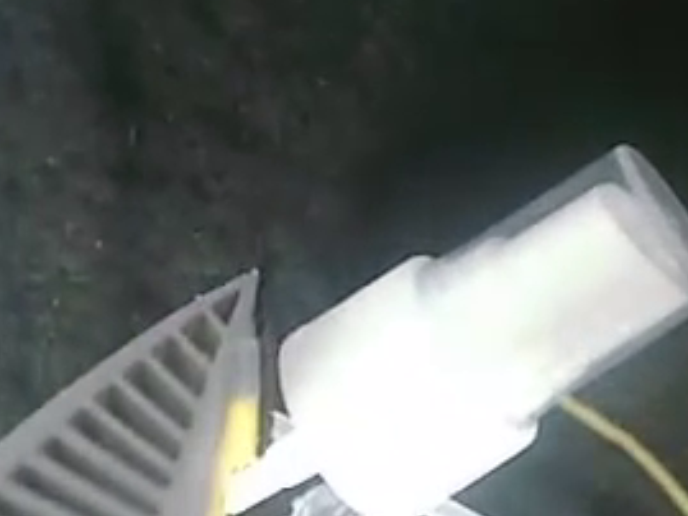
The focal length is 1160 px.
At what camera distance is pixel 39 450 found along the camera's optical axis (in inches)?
4.08

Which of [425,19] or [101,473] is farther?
[425,19]

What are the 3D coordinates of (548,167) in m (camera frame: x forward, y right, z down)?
(0.140, 0.025, -0.011)

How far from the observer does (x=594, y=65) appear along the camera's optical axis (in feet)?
0.442

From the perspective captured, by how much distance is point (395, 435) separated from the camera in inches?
5.18

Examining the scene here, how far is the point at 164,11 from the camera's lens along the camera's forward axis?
0.150m

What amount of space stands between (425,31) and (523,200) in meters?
0.024

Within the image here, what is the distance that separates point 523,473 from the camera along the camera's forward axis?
15.6 cm

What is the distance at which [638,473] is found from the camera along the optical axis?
151mm

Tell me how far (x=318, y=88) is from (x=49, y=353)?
0.192ft

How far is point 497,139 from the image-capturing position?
0.141 metres

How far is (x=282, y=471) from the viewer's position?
5.43 inches

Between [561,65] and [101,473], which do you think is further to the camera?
[561,65]

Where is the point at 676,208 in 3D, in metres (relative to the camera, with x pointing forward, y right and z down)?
(0.132, 0.038, -0.006)

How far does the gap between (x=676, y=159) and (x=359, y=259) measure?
43mm

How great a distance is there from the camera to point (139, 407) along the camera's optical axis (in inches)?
4.40

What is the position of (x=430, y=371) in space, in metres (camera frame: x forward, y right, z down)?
(0.129, 0.010, 0.012)

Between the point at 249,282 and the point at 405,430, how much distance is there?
0.083 feet

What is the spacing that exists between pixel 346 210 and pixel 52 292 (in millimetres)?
47

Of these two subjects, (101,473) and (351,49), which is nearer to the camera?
(101,473)

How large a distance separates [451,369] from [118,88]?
0.061 meters
